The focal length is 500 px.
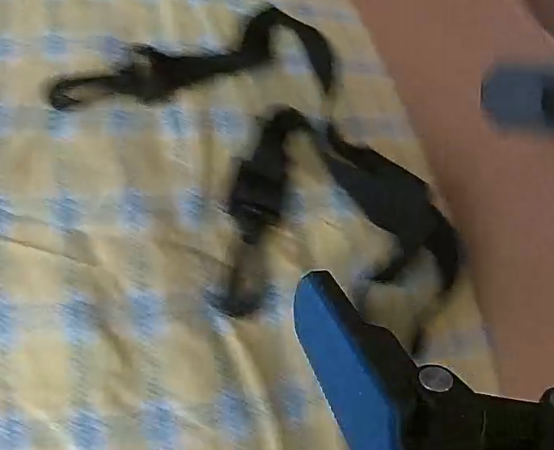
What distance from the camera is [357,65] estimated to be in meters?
0.328

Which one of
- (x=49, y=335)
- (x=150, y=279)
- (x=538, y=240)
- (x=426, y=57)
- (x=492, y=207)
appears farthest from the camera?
(x=426, y=57)

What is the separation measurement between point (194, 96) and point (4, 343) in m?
0.154

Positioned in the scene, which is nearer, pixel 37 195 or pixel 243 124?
pixel 37 195

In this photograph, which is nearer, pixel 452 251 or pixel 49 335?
pixel 49 335

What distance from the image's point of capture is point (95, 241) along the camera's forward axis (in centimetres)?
19.9

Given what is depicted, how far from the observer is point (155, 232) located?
213mm

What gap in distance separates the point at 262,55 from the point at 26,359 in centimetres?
20.5

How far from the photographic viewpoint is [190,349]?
0.658ft

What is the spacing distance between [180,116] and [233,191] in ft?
0.156

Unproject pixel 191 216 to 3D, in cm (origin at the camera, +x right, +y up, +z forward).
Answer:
(-3.8, 0.4, 22.4)

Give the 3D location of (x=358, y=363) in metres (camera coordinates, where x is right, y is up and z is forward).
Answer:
(0.015, -0.024, 0.085)

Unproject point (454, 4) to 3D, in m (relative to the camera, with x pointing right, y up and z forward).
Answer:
(0.118, 0.127, 0.278)

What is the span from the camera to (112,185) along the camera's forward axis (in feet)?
0.696

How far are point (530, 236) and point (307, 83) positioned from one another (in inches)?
6.32

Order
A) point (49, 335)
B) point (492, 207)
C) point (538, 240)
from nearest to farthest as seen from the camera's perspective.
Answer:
point (49, 335) → point (538, 240) → point (492, 207)

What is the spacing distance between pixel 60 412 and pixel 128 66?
0.543 ft

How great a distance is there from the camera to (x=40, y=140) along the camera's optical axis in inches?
8.00

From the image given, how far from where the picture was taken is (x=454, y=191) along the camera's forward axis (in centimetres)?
30.4

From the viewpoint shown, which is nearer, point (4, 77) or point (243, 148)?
point (4, 77)

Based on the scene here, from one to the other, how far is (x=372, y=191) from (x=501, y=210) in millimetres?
83

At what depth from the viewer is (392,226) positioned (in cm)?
26.9

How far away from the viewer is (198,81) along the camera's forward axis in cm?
25.4
